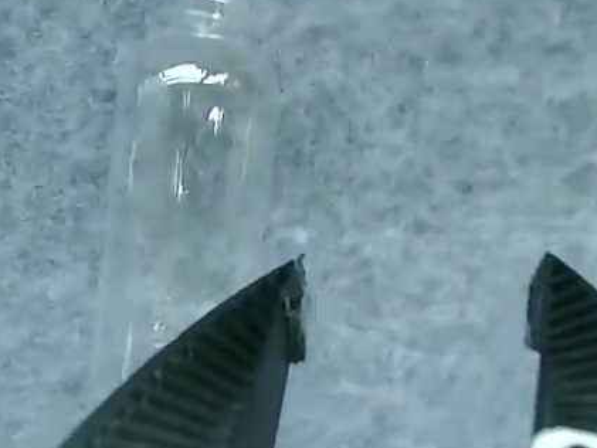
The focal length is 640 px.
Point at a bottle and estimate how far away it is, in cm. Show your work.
Pixel: (197, 104)
Opposite edges: (111, 176), (270, 191)
Size in the image = √((270 − 111)² + (191 − 176)²) = 160 px
True size ≈ 4.9 cm
Distance = focal length × true size / size in the image = 640 × 4.9 / 160 = 19.6 cm
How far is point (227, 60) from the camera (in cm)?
18.2
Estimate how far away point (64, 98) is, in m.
0.191
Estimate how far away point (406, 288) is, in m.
0.186
